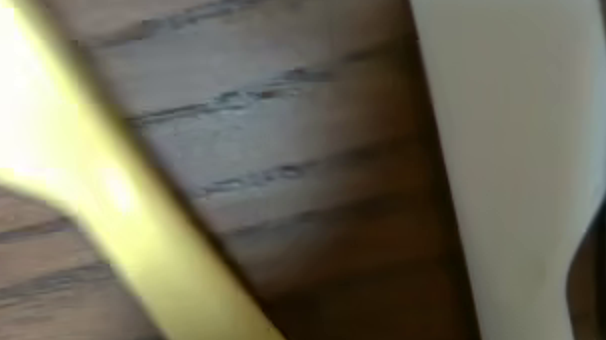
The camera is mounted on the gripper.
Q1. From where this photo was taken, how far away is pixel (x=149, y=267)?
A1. Looks like 8.8cm.

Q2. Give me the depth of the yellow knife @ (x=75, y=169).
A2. The depth is 8.6cm.

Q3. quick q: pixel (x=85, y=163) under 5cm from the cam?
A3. no

